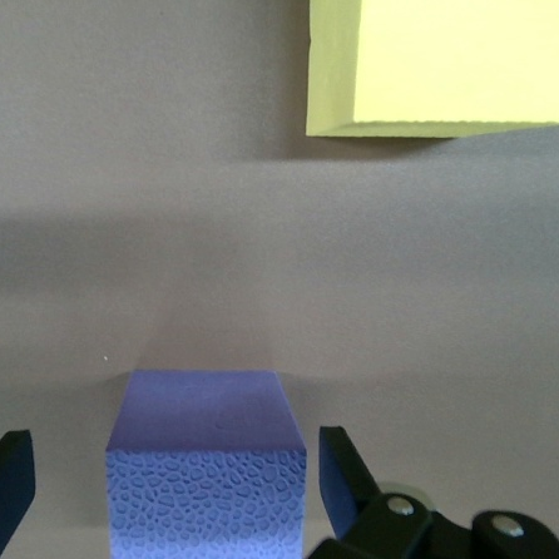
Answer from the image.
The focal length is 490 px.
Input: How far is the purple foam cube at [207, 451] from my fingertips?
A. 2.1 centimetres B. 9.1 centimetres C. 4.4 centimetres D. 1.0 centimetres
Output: A
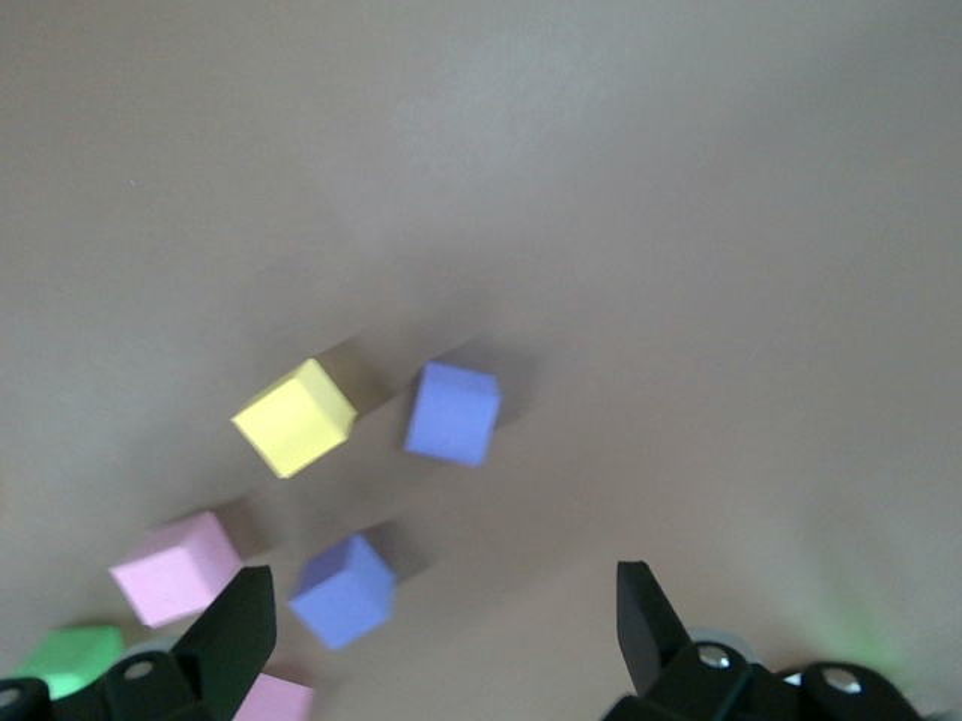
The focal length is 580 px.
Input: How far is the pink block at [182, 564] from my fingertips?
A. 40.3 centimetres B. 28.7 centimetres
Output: A
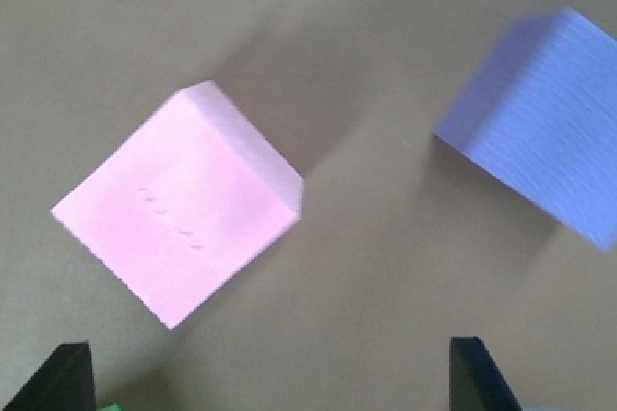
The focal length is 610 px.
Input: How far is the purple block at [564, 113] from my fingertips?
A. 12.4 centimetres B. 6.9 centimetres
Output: A
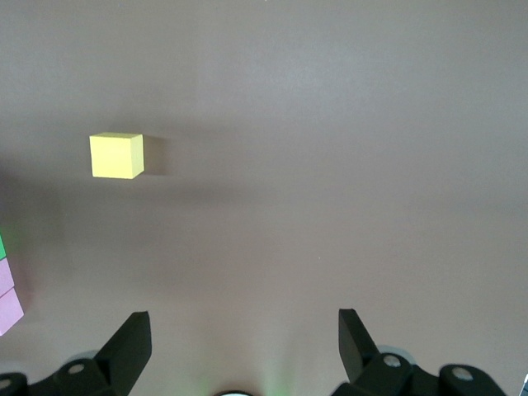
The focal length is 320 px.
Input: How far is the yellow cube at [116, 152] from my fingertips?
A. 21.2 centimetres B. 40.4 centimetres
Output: B
